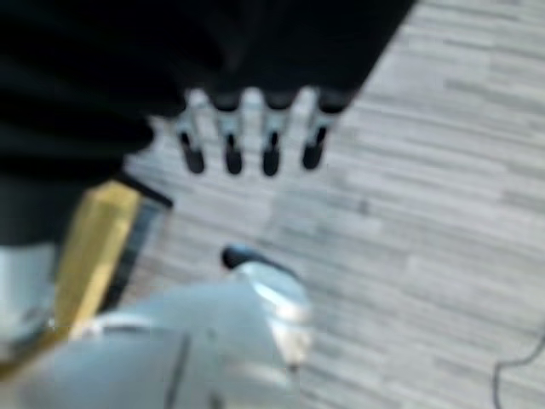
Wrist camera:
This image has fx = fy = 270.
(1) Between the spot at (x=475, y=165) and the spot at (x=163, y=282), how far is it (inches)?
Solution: My estimate is 30.4 inches.
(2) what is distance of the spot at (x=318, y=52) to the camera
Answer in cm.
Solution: That's 7.6 centimetres.
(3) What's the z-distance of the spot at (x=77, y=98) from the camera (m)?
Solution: 0.068 metres, roughly.
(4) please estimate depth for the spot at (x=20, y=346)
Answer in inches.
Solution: I'd say 6.8 inches.
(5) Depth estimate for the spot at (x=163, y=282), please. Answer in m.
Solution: The camera is 0.654 metres from the spot at (x=163, y=282).
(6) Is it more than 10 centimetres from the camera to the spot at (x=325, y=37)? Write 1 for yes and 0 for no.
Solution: 0
